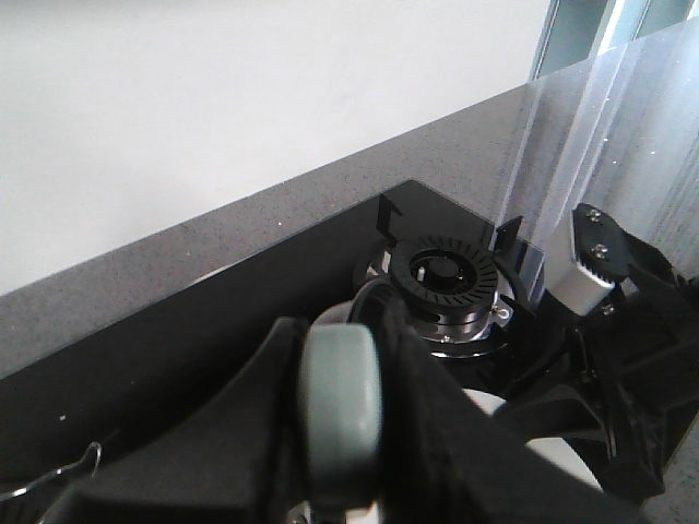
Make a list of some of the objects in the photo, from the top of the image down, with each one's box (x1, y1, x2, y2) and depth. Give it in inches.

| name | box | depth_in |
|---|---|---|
| black gas stove | [0, 181, 699, 522] | 12.0 |
| white plate | [464, 390, 602, 490] | 13.2 |

